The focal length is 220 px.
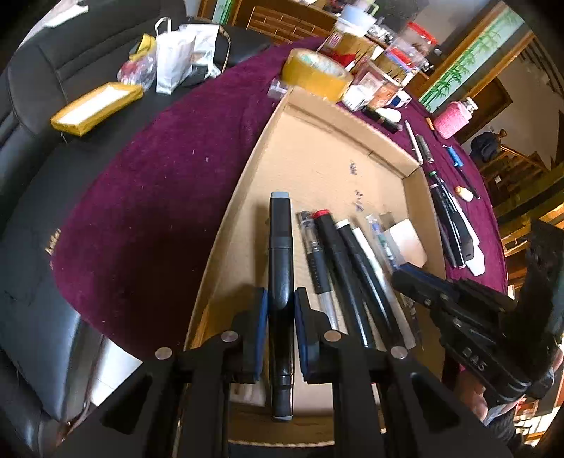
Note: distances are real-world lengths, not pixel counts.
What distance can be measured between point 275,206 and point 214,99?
0.567 ft

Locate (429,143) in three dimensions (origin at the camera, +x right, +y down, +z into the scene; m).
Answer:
(0.373, -0.236, 0.413)

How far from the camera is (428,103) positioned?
102.1 centimetres

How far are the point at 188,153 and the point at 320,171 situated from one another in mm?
128

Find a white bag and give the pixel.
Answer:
(172, 60)

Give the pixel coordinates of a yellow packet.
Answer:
[96,108]

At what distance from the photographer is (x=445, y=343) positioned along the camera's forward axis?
3.63 inches

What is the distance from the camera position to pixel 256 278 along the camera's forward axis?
0.476 ft

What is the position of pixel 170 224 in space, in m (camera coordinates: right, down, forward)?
(-0.080, -0.009, 0.143)

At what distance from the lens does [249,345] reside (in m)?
0.08

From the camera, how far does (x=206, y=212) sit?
156 mm

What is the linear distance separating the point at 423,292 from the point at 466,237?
23.6 cm

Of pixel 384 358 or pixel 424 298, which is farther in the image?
pixel 424 298

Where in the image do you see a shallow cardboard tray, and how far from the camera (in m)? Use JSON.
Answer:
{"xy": [356, 130], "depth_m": 0.233}

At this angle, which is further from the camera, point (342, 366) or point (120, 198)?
point (120, 198)

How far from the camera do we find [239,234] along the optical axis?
153 mm

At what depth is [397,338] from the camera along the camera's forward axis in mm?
151

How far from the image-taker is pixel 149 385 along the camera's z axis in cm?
5.2

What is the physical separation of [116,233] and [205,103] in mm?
169

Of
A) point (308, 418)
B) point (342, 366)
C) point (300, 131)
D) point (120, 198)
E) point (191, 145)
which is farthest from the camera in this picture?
point (300, 131)
